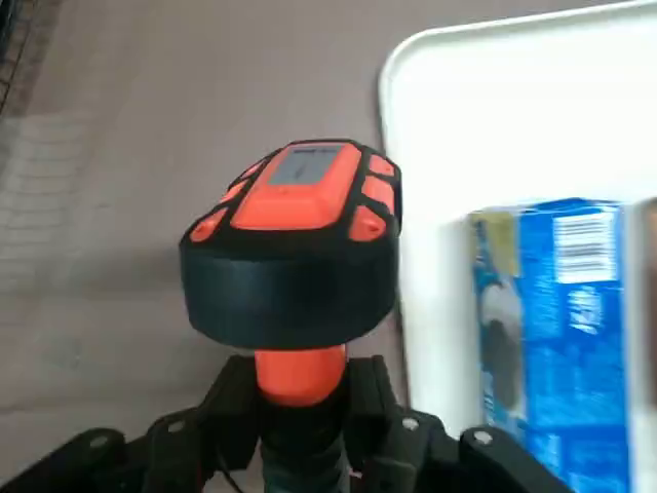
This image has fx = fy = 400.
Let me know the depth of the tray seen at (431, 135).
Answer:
About 24.4 centimeters
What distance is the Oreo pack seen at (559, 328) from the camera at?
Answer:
About 19.7 centimeters
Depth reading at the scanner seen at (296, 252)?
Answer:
About 8.3 centimeters
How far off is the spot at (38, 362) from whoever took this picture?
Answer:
About 27.7 centimeters
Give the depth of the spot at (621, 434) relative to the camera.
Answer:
About 19.8 centimeters
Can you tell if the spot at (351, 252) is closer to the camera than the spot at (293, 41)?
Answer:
Yes
